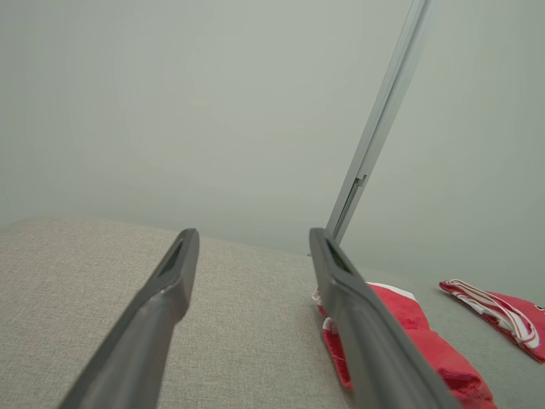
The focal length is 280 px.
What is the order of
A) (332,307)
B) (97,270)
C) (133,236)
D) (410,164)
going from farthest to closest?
(410,164), (133,236), (97,270), (332,307)

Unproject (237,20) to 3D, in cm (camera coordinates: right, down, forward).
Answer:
(-7.8, -40.5, 59.8)

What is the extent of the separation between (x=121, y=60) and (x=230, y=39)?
24.9cm

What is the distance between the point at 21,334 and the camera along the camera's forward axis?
22.2 centimetres

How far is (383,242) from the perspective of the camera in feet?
2.859

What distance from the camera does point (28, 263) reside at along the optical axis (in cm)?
30.6

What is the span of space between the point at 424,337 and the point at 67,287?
378 millimetres

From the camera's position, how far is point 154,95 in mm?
629

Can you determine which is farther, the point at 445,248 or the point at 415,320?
the point at 445,248

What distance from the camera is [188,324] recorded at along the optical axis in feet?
0.922

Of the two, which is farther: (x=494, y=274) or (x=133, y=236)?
(x=494, y=274)

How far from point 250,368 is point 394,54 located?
73.1 centimetres

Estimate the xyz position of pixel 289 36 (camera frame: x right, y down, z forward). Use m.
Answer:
(0.038, -0.383, 0.625)

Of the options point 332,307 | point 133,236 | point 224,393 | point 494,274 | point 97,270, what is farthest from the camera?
point 494,274

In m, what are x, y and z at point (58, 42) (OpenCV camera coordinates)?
(-0.464, -0.352, 0.560)

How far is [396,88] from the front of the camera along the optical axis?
2.306 ft

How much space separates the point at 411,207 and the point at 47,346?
86.1cm

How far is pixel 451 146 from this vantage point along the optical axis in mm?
775

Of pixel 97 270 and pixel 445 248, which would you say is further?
pixel 445 248

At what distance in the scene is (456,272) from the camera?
94.4 cm

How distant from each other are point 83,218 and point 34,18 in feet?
1.532

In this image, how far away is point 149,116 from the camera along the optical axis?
25.35 inches

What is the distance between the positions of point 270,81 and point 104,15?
38.4 centimetres
